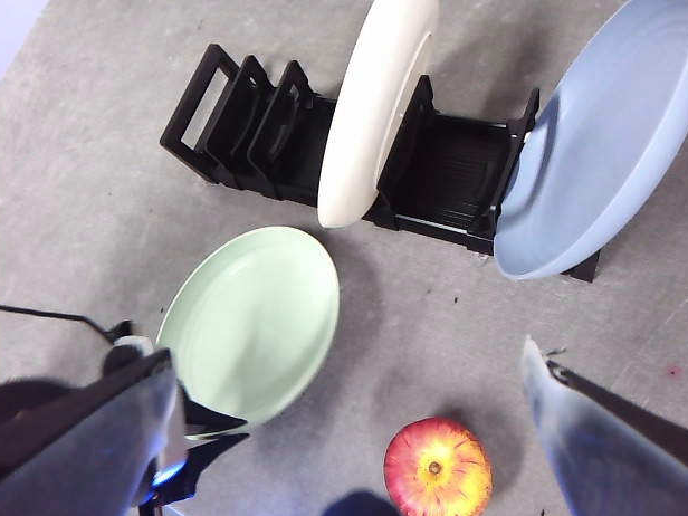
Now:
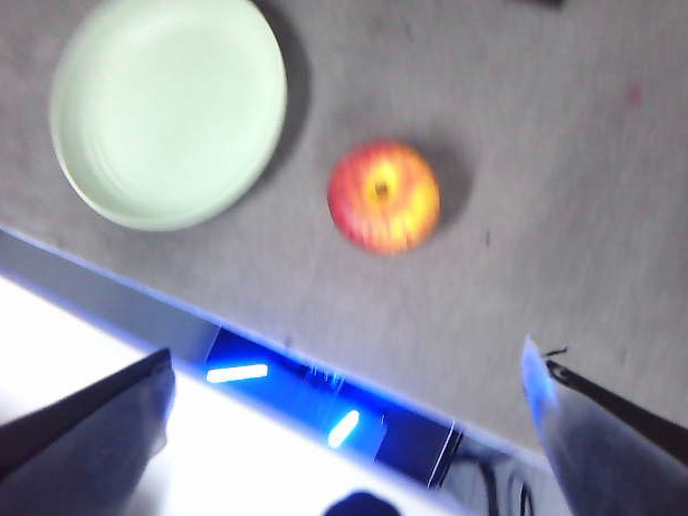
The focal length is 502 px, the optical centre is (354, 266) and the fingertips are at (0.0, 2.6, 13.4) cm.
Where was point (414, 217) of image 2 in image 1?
[467, 503]
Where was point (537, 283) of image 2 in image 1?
out of view
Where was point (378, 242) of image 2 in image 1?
out of view
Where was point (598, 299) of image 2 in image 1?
out of view
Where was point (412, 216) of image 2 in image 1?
[465, 503]
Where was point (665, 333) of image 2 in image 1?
out of view
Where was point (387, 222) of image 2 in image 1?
[440, 508]
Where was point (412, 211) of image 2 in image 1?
[465, 498]
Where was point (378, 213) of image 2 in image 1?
[432, 495]
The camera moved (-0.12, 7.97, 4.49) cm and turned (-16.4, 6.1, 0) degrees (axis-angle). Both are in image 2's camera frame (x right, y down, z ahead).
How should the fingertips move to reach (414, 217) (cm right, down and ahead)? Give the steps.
In image 1: (467, 503)
Lens distortion: small
With the camera's turn undone = (467, 503) rotated by (16.4, -6.1, 0) degrees = (405, 342)
Disparity in y = 342 - 217 = 125 px
Pixels from centre = 342 - 266 = 76 px
Depth = (focal length * move down - pixels from centre * move ahead) / disparity = (502 * 7.97 - 76 * 4.49) / 125 = (4000.94 - 341.24) / 125 = 3659.7 / 125 = 29.3 cm
Right of the camera = (x - centre x) * depth / focal length = (414 - 354) * 29.3 / 502 = 3.5 cm
Down from the camera = (y - centre y) * depth / focal length = (217 - 266) * 29.3 / 502 = -2.9 cm
Offset = (right, down, depth) - fingertips = (3.5, -2.9, 29.3) - (0.0, 2.6, 13.4) = (3.5, -5.5, 15.9) cm
Between the fingers? no
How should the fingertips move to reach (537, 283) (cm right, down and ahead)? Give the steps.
In image 1: out of view, so can't triangulate
Depth ~ 33.7 cm
Right of the camera = (x - centre x) * depth / focal length = (537 - 354) * 33.7 / 502 = 12.3 cm
Down from the camera = (y - centre y) * depth / focal length = (283 - 266) * 33.7 / 502 = 1.1 cm
Offset = (right, down, depth) - fingertips = (12.3, 1.1, 33.7) - (0.0, 2.6, 13.4) = (12.3, -1.5, 20.3) cm
Between the fingers? no
